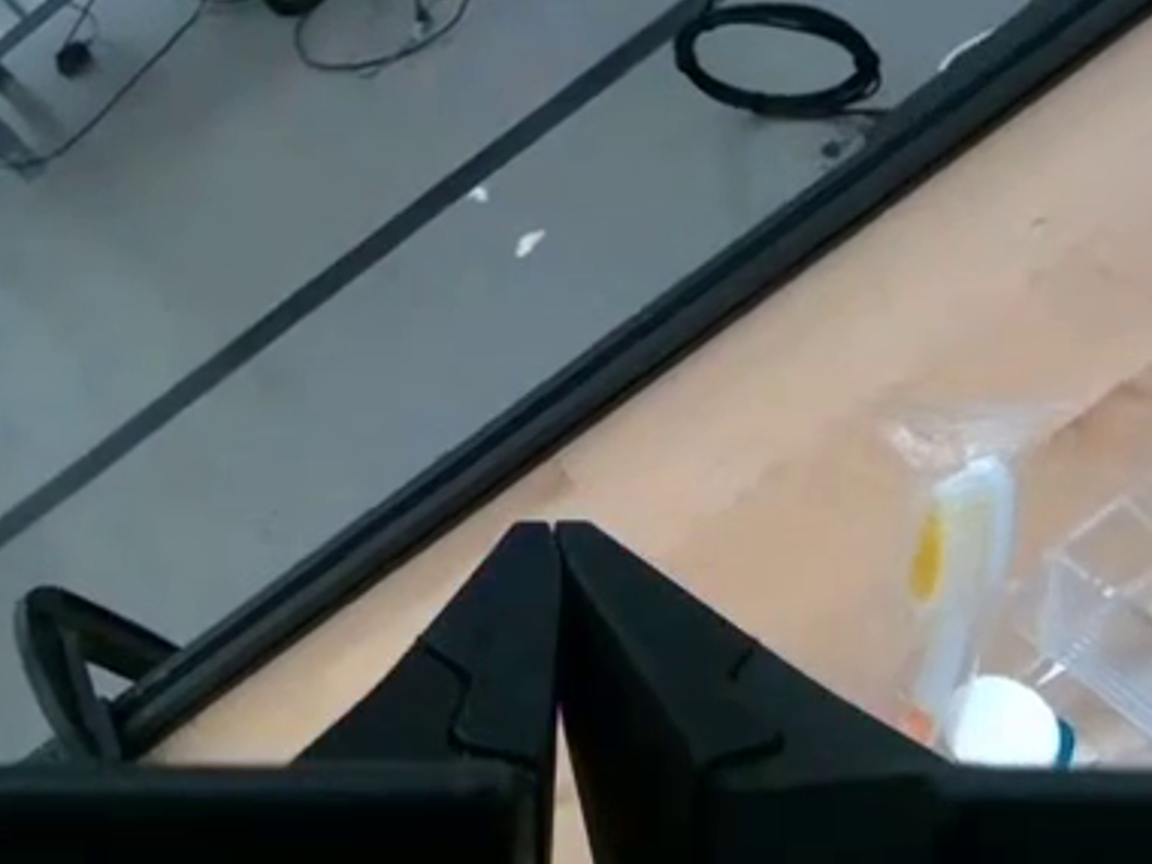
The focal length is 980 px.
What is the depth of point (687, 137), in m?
1.582
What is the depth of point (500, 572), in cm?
9.1
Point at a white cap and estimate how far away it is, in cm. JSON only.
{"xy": [1002, 732], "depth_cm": 20.4}
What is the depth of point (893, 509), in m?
0.334
